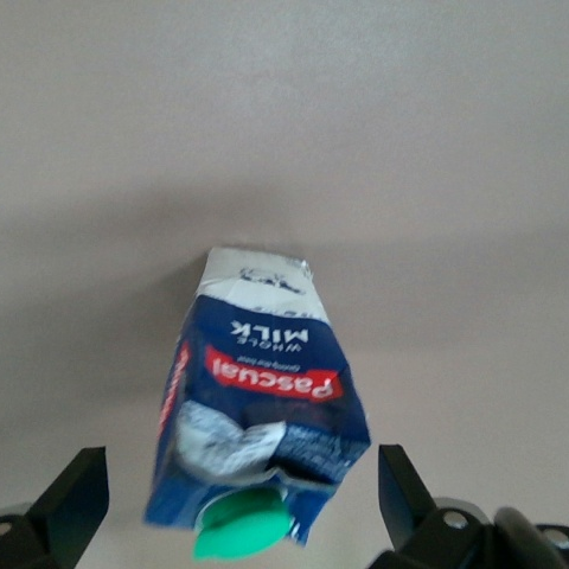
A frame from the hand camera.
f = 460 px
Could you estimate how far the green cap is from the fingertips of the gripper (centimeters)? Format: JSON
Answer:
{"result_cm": 2.2}
